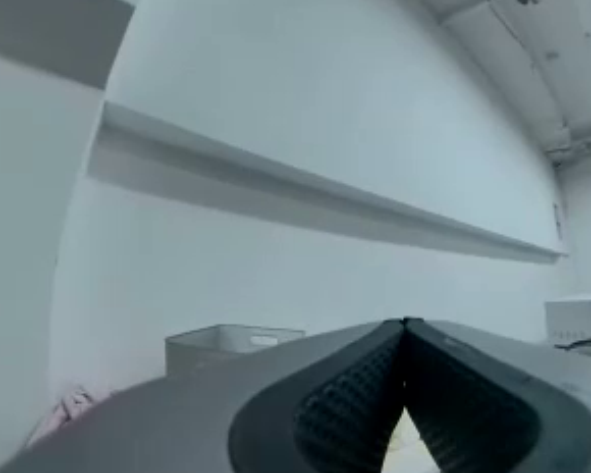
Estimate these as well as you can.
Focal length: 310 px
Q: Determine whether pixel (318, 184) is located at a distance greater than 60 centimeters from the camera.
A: Yep.
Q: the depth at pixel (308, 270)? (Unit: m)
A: Roughly 1.130 meters.
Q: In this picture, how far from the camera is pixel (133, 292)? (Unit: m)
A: Roughly 0.823 meters.
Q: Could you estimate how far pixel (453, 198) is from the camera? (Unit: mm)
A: Roughly 1480 millimeters.
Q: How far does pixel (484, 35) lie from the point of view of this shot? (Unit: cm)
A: Roughly 175.5 centimeters.
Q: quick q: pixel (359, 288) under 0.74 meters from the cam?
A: Nope.
